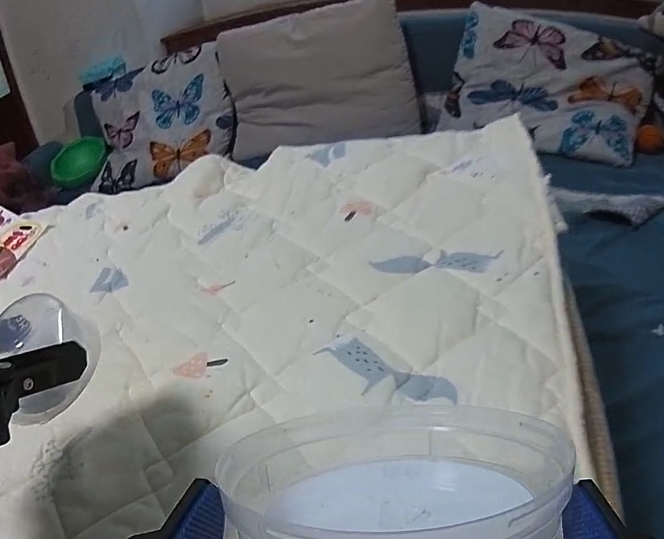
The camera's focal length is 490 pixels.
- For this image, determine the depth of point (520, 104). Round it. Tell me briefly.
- The depth of point (520, 104) is 1.28 metres.
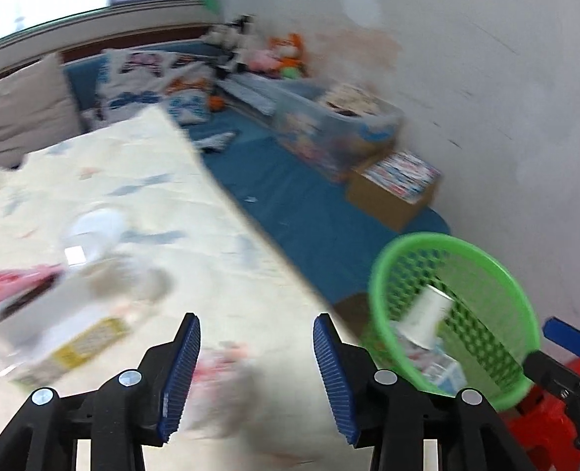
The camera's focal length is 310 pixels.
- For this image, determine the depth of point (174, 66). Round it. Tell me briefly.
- The depth of point (174, 66) is 1.28 metres.
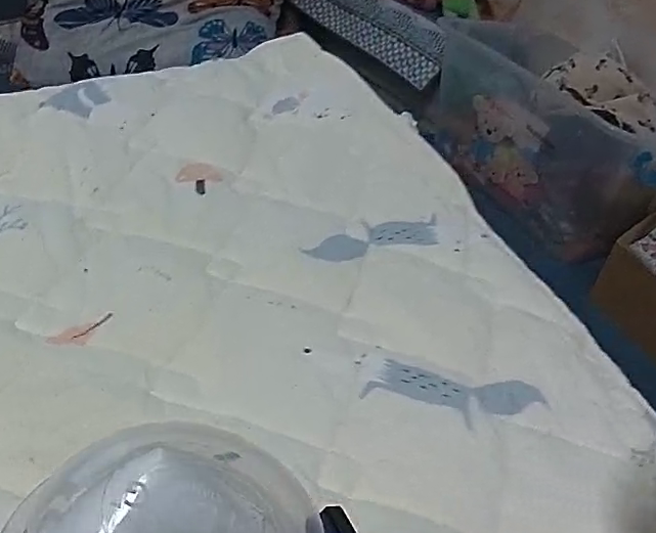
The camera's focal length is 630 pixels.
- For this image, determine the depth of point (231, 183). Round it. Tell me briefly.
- The depth of point (231, 183) is 0.37 metres.
